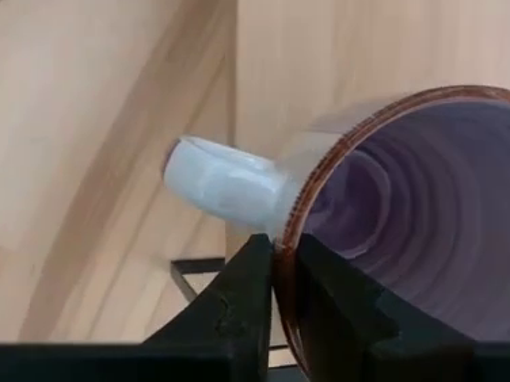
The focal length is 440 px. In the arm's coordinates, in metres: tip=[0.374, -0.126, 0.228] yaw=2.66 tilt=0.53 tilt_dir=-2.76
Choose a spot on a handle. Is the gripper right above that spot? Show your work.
Handle: pixel (220, 187)
Spot straight below the gripper: (147, 210)
Error right in the image ≈ -0.011 m (measured in the arm's xy plane; from this camera angle, the point appears right of the landing spot)
Error up in the image ≈ 0.016 m
Image right, in the arm's axes = (cos(yaw), sin(yaw)) = (cos(2.66), sin(2.66)) = (-0.886, 0.463)
Image up, in the arm's axes = (-sin(yaw), cos(yaw)) = (-0.463, -0.886)
Move = error right × image right + error up × image up = -0.011 × (-0.886, 0.463) + 0.016 × (-0.463, -0.886) = (0.002, -0.019) m
New position = tip + move = (0.374, -0.126) + (0.002, -0.019) = (0.376, -0.145) m
Length of the move = √(0.002² + (-0.019)²) = 0.019 m
Lined up (within 0.02 m)? 0.019 < 0.02, so yes
